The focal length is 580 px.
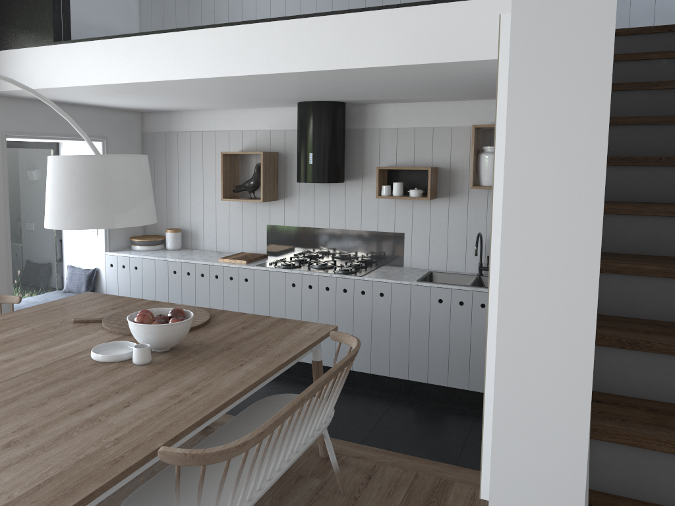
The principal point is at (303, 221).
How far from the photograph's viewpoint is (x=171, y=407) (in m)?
2.16

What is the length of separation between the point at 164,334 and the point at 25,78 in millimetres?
2481

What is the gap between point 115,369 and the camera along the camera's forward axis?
8.38ft

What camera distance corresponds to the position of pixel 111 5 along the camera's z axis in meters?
3.82

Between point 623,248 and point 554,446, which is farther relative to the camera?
point 623,248

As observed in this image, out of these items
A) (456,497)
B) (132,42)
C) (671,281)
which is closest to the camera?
(671,281)

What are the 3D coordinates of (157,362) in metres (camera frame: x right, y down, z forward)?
(-0.66, 0.64, 2.64)

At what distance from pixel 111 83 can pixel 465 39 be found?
88.5 inches

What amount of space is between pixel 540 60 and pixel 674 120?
198cm

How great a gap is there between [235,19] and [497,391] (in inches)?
112

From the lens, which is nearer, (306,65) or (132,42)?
(306,65)

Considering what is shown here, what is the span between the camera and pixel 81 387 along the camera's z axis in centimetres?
235

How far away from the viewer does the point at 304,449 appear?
248cm

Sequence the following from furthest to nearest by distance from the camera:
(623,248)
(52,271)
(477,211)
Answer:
1. (52,271)
2. (477,211)
3. (623,248)

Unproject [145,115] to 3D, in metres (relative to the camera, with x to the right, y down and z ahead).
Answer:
(-1.66, -1.11, 6.08)

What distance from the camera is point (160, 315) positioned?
2830 mm

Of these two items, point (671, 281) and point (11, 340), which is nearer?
point (671, 281)

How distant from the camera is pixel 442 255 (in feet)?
16.0

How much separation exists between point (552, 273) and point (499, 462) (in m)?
0.40

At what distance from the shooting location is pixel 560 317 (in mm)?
1105

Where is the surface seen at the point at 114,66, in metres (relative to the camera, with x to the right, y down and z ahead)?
(-1.23, -1.00, 3.76)

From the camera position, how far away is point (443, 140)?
479cm

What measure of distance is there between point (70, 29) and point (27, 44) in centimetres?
36
